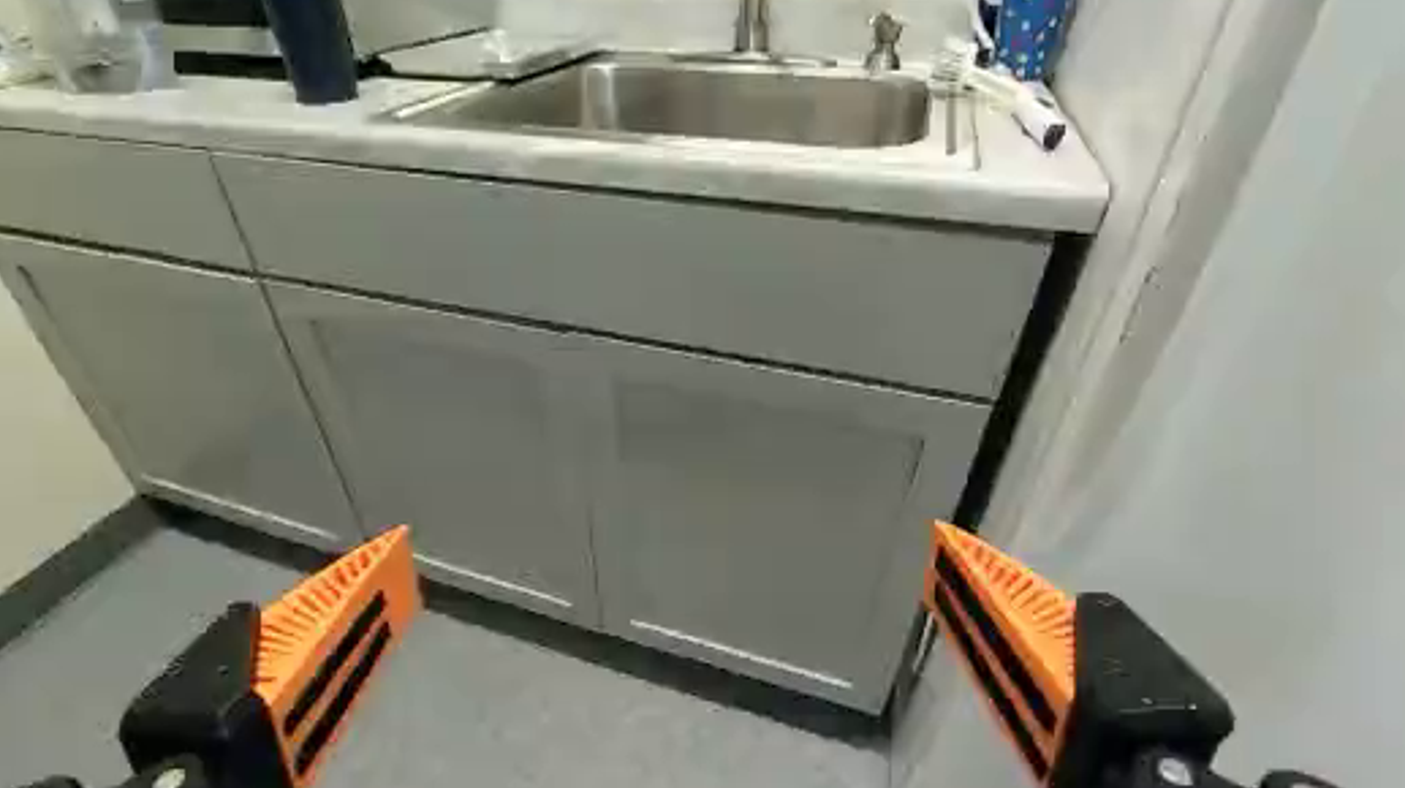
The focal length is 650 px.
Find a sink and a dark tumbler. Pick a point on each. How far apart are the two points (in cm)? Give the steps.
Sink: pixel (697, 107), depth ~ 95.1 cm
Dark tumbler: pixel (300, 14), depth ~ 70.4 cm
Gap in the image plane ~ 44.7 cm
Depth gap = 95.1 - 70.4 = 24.7 cm
Distance = sqrt(gap in the image plane**2 + depth gap**2) = sqrt(44.7**2 + 24.7**2) = 51.1 cm
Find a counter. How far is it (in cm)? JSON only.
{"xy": [669, 169], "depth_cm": 58.0}
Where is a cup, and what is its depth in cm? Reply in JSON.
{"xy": [1039, 14], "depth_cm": 76.4}
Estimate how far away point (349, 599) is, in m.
0.145
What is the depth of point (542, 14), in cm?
108.1
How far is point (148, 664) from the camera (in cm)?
102.5
